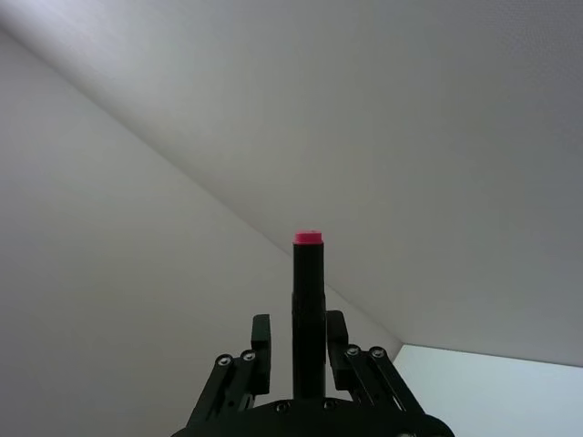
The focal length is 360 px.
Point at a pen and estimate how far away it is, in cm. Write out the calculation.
Pixel: (309, 309)
Endpoints: (292, 316), (325, 315)
Apparent span = sqrt((325 - 292)^2 + (316 - 315)^2) = 33 px
Physical span: about 1.4 cm
Distance from the camera = focal length * physical span / apparent span = 360 * 1.4 / 33 = 15.3 cm
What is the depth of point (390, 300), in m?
0.702
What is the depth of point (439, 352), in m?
0.709
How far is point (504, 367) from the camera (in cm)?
52.8
